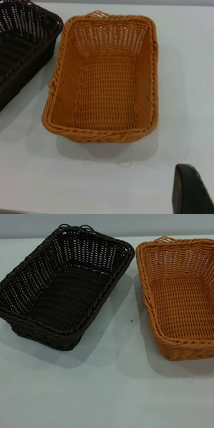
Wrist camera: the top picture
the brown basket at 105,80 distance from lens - 59.1 cm
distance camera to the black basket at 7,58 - 64.7 cm
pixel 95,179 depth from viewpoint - 48.0 cm
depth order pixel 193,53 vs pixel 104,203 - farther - Pixel 193,53
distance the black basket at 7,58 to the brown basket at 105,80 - 24.3 cm
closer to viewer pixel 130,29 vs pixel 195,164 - Pixel 195,164
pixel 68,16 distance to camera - 72.1 cm
